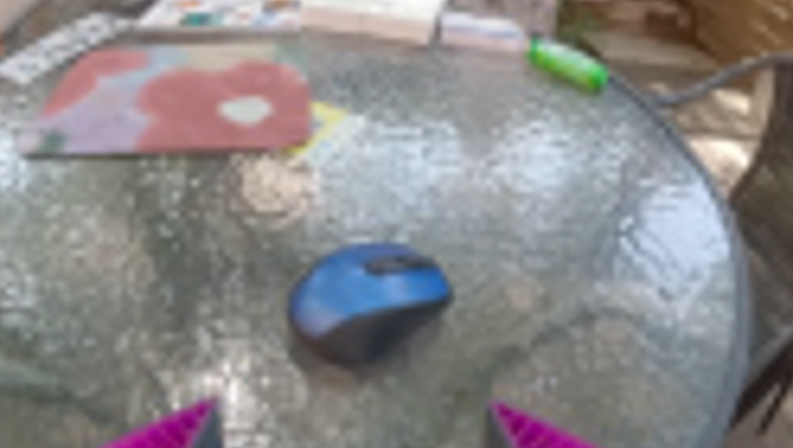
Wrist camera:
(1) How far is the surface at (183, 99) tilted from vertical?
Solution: 89°.
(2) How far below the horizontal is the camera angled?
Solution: 40°.
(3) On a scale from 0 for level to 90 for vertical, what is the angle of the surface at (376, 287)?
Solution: 11°.
